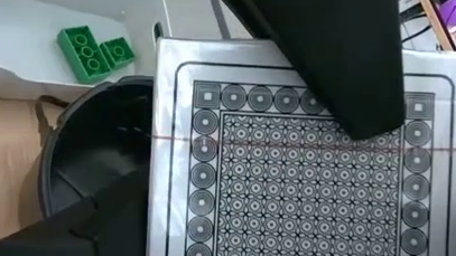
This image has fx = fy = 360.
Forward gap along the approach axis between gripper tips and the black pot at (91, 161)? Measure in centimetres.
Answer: 23.9 centimetres
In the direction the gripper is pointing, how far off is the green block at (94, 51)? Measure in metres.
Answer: 0.322 metres
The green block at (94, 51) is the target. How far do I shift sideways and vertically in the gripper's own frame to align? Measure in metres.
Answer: 0.200 metres left, 0.038 metres down
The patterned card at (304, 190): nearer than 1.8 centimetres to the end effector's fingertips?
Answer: nope
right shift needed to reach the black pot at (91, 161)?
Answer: nope
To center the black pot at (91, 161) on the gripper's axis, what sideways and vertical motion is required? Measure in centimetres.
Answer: 18.4 centimetres left, 13.7 centimetres down
